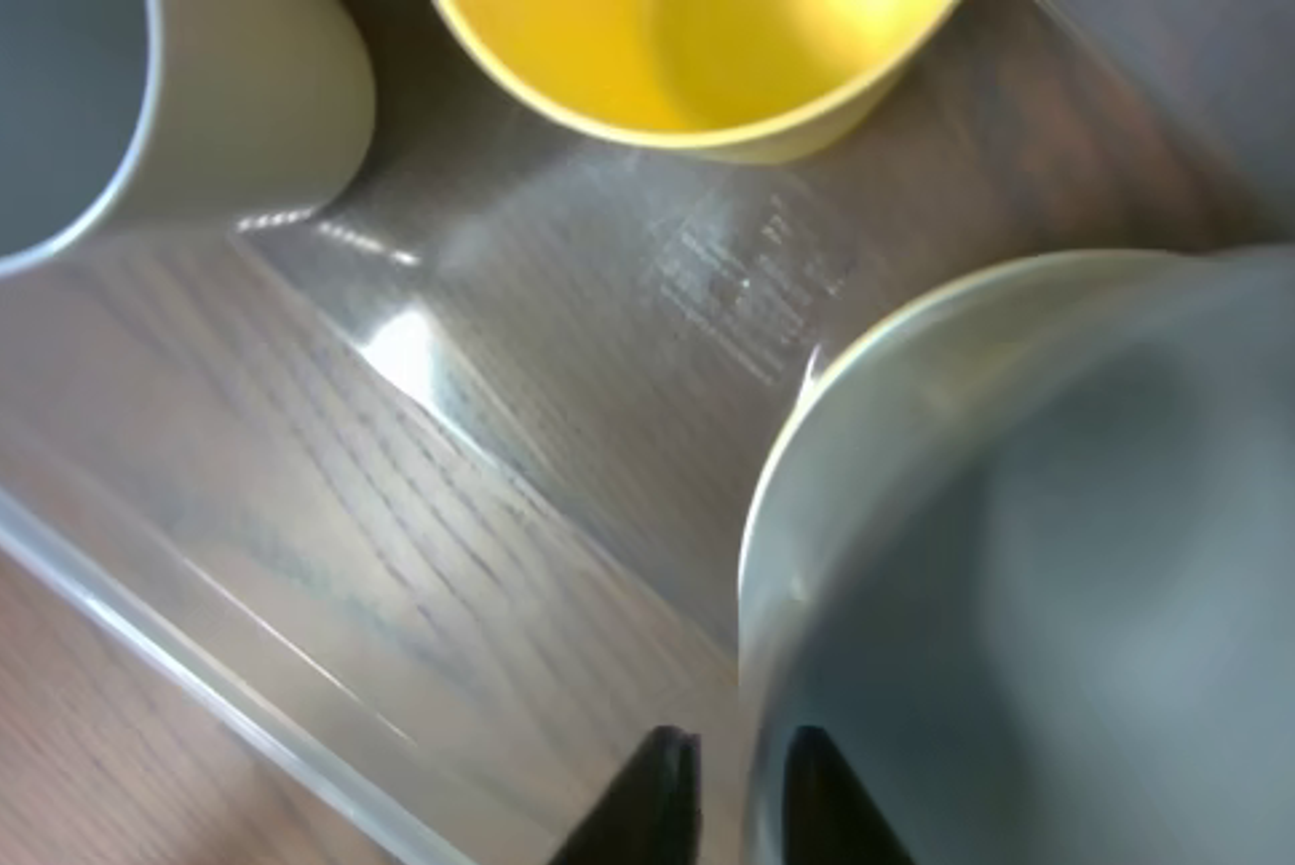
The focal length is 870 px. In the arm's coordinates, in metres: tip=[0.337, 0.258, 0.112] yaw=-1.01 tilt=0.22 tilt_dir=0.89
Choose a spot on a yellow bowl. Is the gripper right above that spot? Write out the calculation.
Yellow bowl: pixel (718, 79)
Spot straight below the gripper: (769, 509)
Error right in the picture: about -0.012 m
Error up in the picture: about 0.098 m
Picture right, in the arm's axes = (cos(yaw), sin(yaw)) = (cos(-1.01), sin(-1.01)) = (0.532, -0.847)
Picture up, in the arm's axes = (-sin(yaw), cos(yaw)) = (0.847, 0.532)
Move = error right * picture right + error up * picture up = -0.012 * (0.532, -0.847) + 0.098 * (0.847, 0.532) = (0.077, 0.062) m
Goal = tip + move = (0.337, 0.258) + (0.077, 0.062) = (0.414, 0.320) m
Length of the move = sqrt(0.077^2 + 0.062^2) = 0.099 m
Lined up (within 0.02 m)? 0.099 >= 0.02, so no
